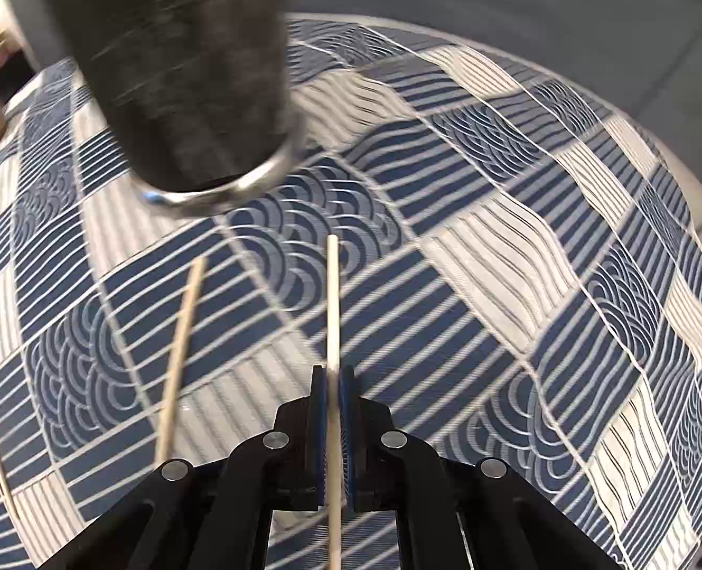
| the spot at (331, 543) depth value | 0.098 meters |
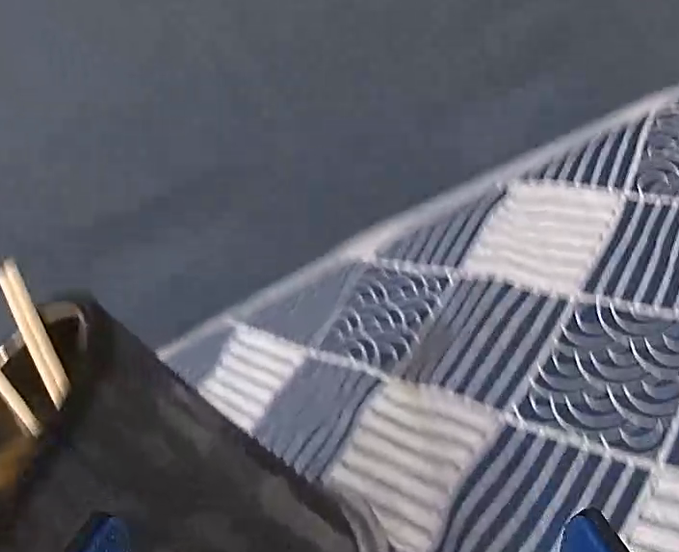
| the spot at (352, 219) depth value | 0.393 meters |
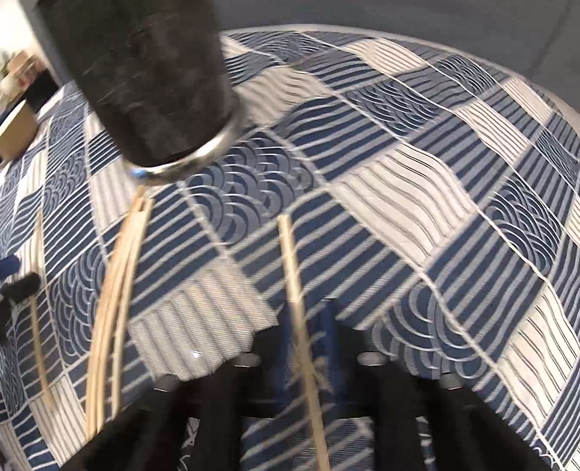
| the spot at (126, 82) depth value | 0.102 meters |
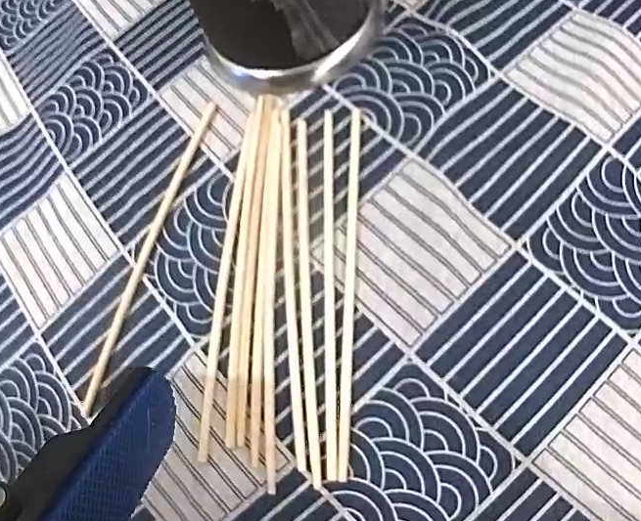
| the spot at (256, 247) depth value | 0.309 meters |
